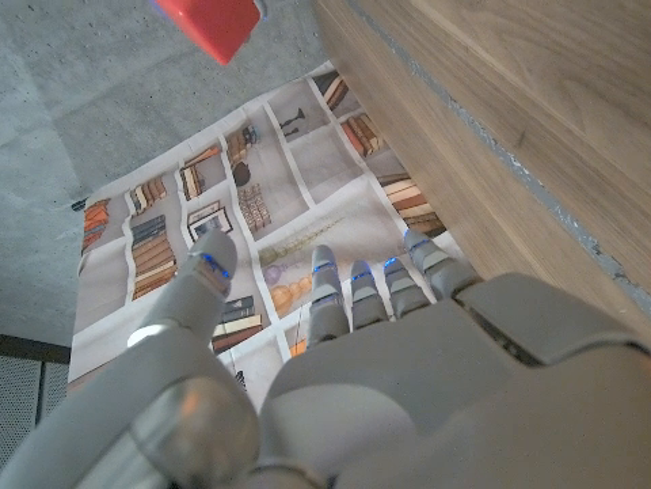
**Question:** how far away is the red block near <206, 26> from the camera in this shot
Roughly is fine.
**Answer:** Its depth is about 19 centimeters.

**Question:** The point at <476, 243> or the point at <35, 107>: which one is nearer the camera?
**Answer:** The point at <476, 243> is closer.

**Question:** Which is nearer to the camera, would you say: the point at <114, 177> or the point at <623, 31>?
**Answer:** The point at <623, 31> is closer.

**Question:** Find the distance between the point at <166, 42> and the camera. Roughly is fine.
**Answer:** Estimated at 80 centimeters.

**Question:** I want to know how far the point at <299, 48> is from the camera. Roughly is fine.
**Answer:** Roughly 89 centimeters from the viewpoint.

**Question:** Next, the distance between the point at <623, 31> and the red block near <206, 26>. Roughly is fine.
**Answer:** Close to 24 centimeters.

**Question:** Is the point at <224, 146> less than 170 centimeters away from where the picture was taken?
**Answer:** yes

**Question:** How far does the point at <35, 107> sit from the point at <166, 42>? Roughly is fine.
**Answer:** ~34 centimeters

